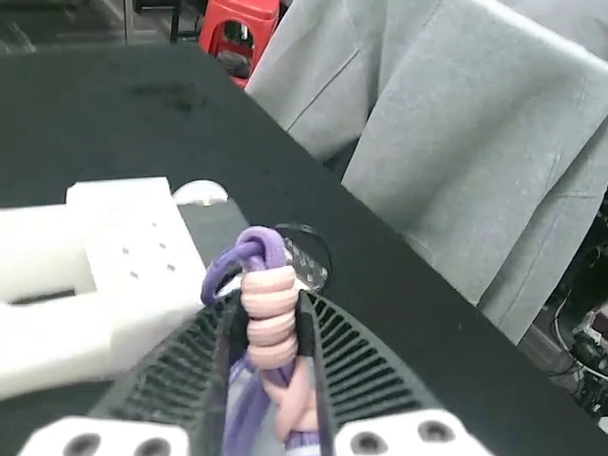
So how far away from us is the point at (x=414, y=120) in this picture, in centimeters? About 58.1 cm.
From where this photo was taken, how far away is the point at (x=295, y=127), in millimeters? About 717 mm.
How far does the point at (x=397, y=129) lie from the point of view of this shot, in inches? About 23.7 in.
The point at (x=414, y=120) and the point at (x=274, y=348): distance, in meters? About 0.514 m.
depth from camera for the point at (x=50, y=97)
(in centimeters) About 52.5 cm.
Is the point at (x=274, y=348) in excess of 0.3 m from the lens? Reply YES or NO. NO.
